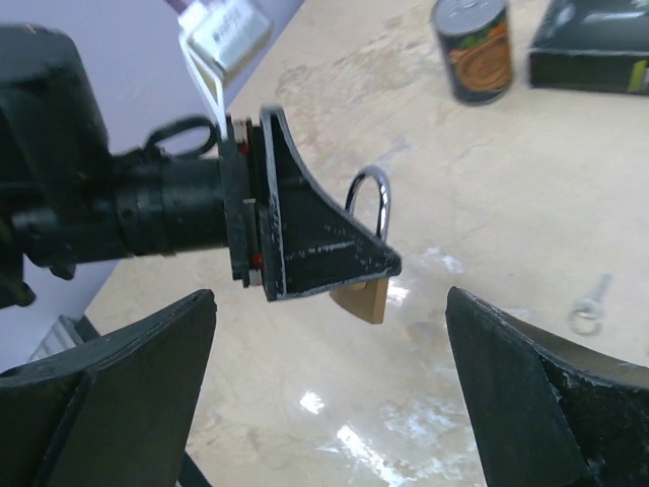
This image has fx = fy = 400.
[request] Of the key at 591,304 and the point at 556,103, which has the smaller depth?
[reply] the key at 591,304
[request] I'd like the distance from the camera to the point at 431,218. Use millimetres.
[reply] roughly 444mm
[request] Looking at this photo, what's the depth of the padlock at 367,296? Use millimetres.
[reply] roughly 249mm
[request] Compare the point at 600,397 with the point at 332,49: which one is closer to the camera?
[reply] the point at 600,397
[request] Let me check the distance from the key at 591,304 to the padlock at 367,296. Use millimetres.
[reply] roughly 227mm
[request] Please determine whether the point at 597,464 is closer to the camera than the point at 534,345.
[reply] yes
